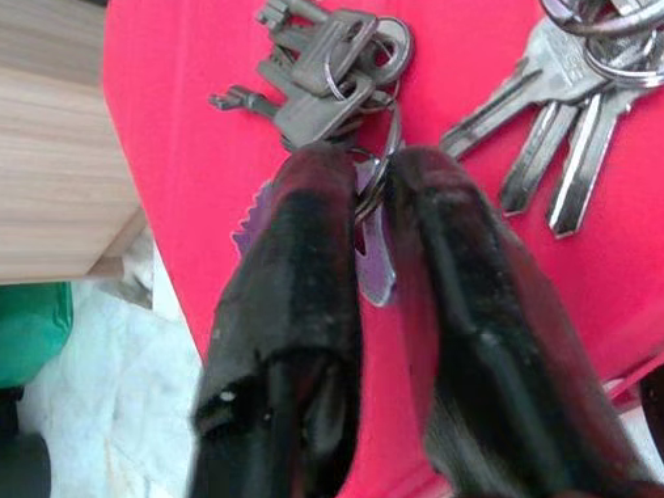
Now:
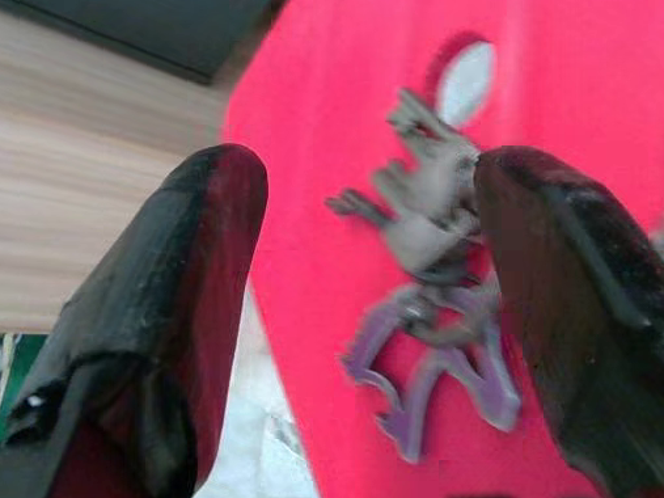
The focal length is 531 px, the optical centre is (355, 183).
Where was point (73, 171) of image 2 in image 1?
out of view
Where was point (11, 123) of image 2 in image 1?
out of view
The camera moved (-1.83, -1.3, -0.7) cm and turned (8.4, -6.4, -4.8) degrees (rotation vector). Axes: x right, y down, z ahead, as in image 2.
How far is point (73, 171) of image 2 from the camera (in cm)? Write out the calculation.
In image 1: out of view, so can't triangulate
Depth ≈ 70.4 cm
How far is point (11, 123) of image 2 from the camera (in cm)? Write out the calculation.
In image 1: out of view, so can't triangulate
Depth ≈ 61.6 cm
